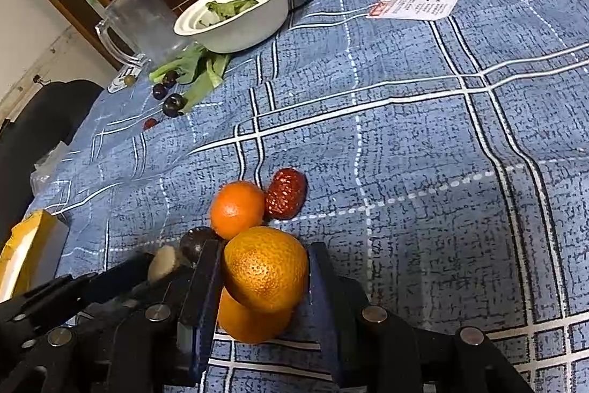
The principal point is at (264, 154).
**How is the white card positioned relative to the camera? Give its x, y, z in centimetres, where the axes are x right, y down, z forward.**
(12.7, -14.8, 25.7)

